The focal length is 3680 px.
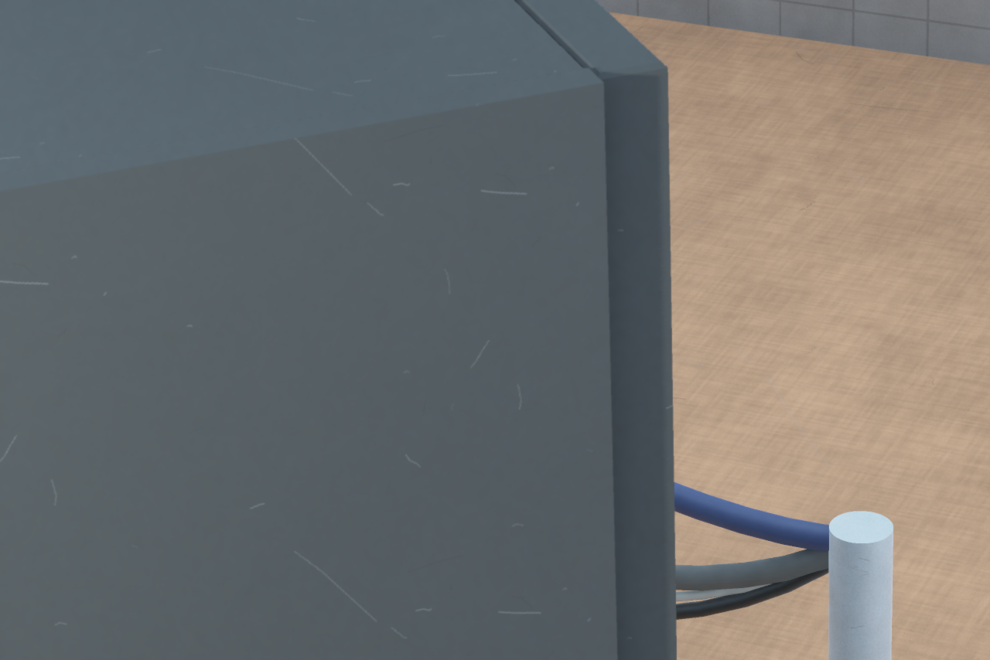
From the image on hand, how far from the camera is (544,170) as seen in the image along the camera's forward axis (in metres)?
0.668

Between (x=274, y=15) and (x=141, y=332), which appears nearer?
(x=141, y=332)

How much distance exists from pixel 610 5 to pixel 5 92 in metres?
1.324

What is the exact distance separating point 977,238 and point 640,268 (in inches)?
41.30

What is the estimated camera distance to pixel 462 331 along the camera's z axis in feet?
2.218

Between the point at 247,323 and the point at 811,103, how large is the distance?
1.228 m

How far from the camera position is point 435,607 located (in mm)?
700

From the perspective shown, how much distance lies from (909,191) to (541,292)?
110.7 centimetres

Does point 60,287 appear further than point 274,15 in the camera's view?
No

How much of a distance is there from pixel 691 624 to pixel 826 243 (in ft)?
1.124

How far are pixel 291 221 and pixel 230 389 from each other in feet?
0.111

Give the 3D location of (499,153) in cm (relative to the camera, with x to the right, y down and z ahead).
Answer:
(0.1, -3.2, 66.3)

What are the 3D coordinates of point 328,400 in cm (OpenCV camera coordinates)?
(-3.0, 1.3, 67.2)

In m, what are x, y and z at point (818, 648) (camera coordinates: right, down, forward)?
(0.124, 0.122, 1.406)

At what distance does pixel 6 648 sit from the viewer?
671 mm

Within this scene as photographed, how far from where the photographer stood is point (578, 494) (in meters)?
0.701

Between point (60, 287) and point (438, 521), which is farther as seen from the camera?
point (438, 521)

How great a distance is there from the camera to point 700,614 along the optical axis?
1.150 meters

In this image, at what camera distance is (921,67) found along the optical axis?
1.900m

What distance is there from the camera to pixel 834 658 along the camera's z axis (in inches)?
44.17

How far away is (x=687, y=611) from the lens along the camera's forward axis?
1153 millimetres
